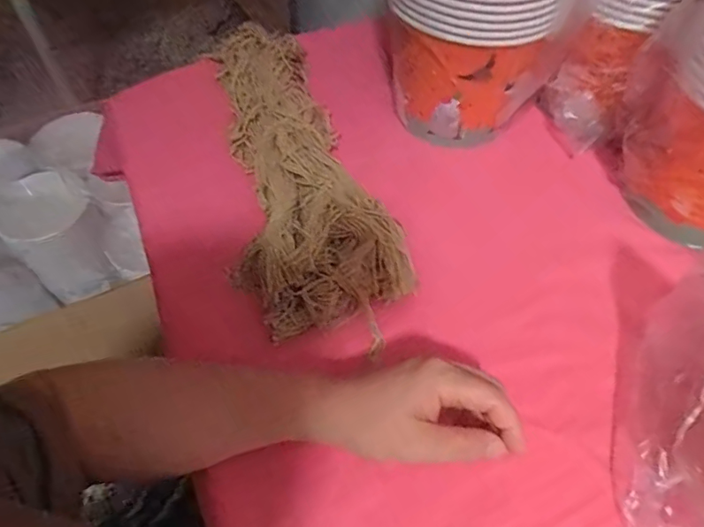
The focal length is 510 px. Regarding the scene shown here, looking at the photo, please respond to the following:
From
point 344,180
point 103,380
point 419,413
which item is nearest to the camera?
point 419,413

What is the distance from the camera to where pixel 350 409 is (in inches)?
12.12

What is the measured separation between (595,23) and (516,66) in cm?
7.1

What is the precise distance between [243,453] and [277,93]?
34.8 centimetres

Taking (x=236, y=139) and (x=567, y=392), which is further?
(x=236, y=139)

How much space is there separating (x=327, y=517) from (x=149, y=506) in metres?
0.29

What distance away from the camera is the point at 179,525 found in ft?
1.72

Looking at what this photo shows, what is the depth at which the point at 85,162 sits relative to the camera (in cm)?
92.9

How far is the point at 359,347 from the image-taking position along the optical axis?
409mm

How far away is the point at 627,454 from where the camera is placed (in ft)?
1.16

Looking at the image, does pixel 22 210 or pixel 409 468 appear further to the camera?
pixel 22 210

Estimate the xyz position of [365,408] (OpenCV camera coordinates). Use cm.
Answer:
(0.8, 8.7, 30.5)

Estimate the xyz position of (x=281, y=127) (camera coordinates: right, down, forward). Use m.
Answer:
(-0.069, -0.133, 0.499)

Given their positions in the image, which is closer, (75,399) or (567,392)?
(75,399)

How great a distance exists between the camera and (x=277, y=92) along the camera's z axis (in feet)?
1.70

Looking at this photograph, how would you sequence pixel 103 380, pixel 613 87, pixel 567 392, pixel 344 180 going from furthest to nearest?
1. pixel 613 87
2. pixel 344 180
3. pixel 567 392
4. pixel 103 380

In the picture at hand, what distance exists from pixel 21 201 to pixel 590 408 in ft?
2.99

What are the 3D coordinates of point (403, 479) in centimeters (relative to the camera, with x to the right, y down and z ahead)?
(3.5, 14.5, 34.1)

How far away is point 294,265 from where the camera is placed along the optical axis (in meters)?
0.40

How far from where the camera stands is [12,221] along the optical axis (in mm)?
860

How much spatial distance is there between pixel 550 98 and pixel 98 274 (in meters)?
0.84

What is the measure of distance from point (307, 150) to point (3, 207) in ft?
2.20

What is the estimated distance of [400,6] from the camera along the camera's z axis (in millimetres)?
473
